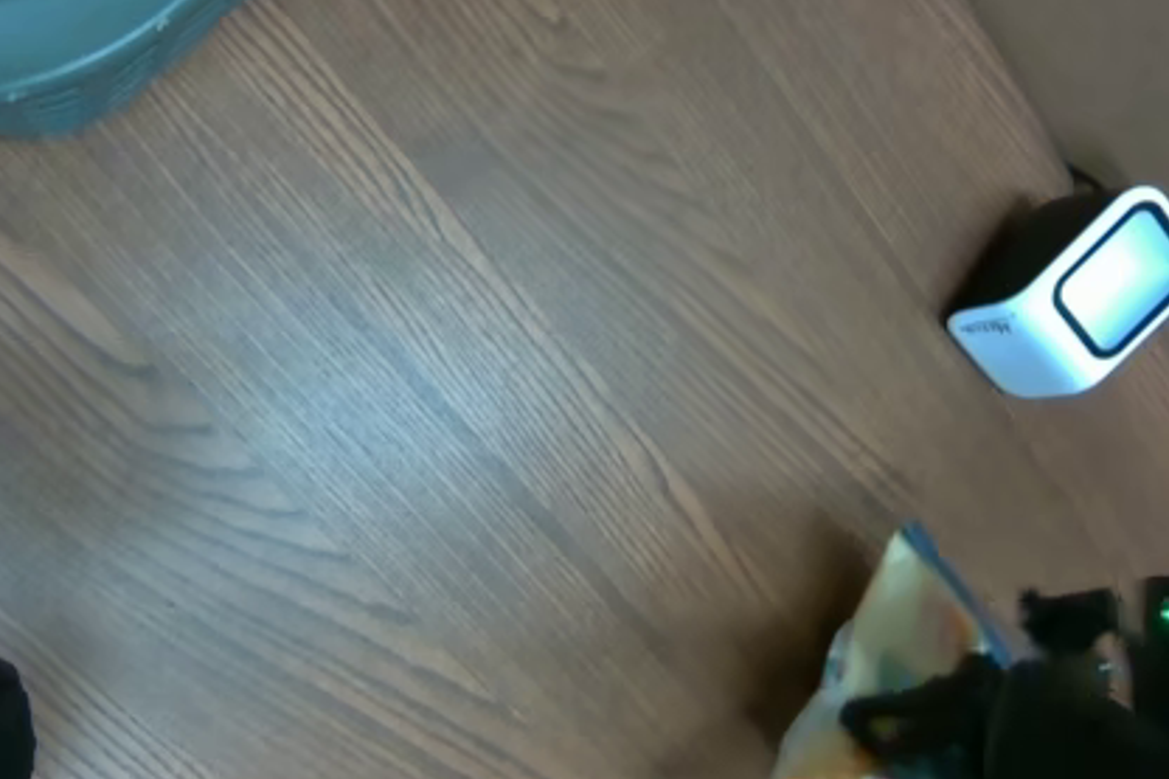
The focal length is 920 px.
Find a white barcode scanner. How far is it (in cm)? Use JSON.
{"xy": [1086, 274], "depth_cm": 54.9}
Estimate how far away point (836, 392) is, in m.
0.572
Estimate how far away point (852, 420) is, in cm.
57.8
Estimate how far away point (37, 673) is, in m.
0.410
